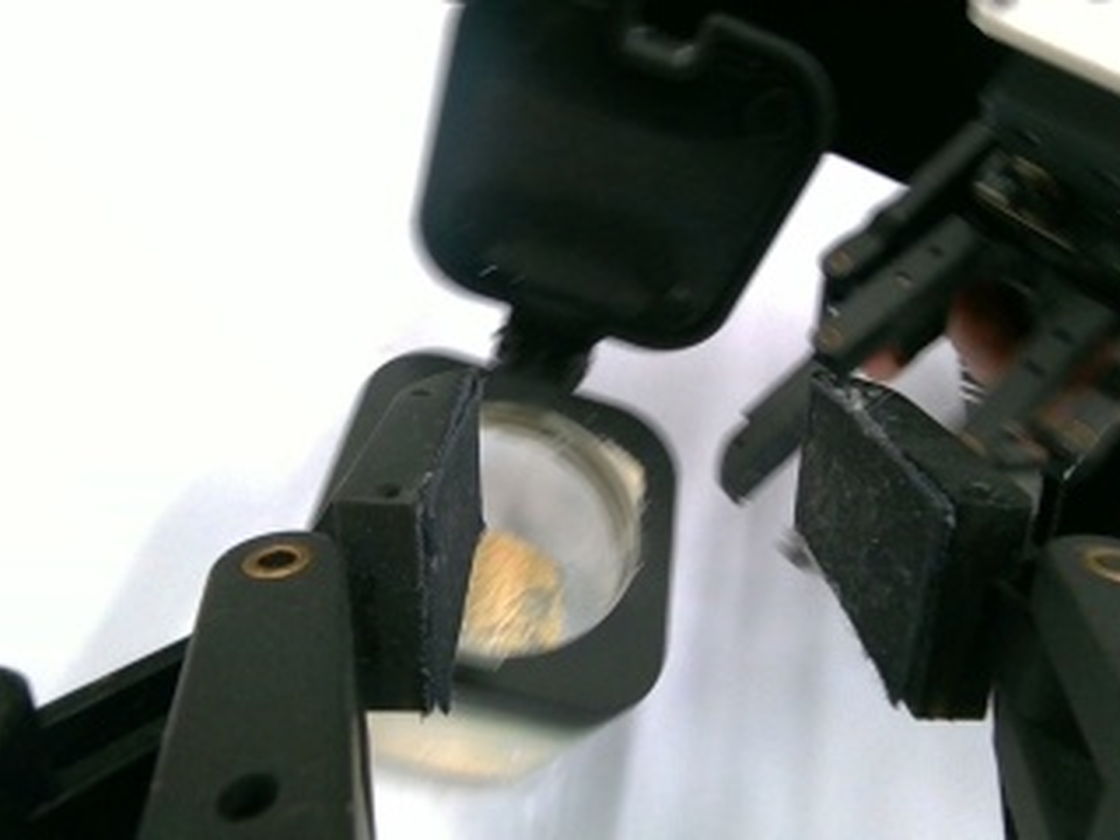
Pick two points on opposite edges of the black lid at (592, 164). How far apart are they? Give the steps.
Actual size ≈ 7.1 cm
Opposite edges: (435, 133), (788, 204)
Size in pixels = √((788 - 435)² + (204 - 133)²) = 360 px
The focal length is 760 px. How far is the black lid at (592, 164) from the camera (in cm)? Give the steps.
Depth = focal length × actual size / size in pixels = 760 × 7.1 / 360 = 15.0 cm
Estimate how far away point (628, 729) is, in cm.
22.5
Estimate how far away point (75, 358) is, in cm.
23.8
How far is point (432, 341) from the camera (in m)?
0.280
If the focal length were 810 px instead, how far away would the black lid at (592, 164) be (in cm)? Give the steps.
Depth = focal length × actual size / size in pixels = 810 × 7.1 / 360 = 16.0 cm
